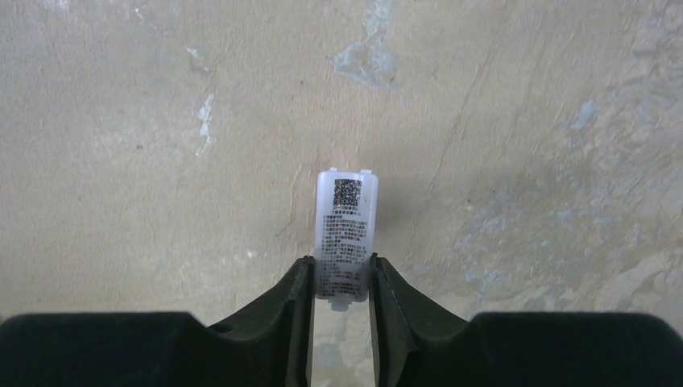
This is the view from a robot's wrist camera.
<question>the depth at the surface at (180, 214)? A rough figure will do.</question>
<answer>18 centimetres</answer>
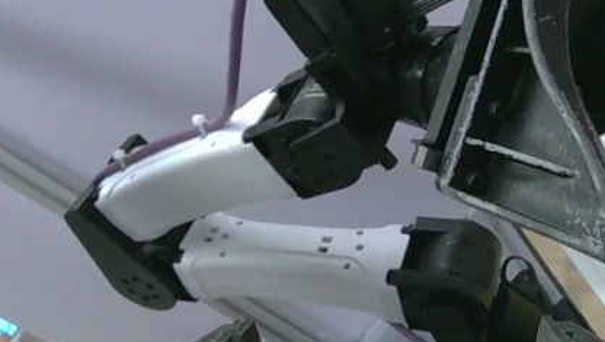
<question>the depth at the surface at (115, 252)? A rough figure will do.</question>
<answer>53 centimetres</answer>
